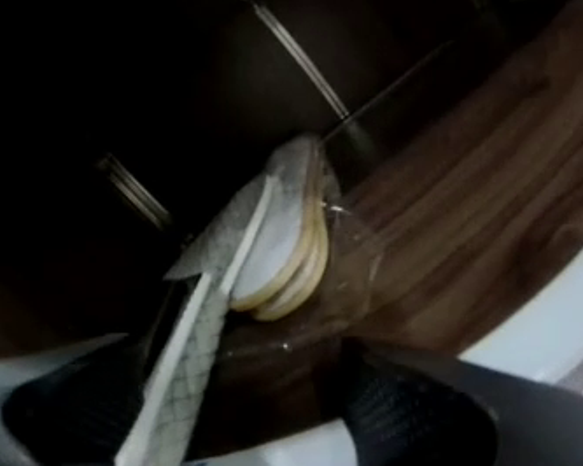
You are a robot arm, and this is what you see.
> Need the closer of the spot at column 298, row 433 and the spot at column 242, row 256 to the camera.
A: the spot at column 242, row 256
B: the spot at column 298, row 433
B
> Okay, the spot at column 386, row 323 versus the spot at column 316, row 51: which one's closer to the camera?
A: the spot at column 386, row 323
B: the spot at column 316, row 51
A
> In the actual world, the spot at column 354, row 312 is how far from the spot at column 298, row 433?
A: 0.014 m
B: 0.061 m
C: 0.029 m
B
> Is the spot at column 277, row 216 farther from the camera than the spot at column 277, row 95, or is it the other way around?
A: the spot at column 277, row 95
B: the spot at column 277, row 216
A
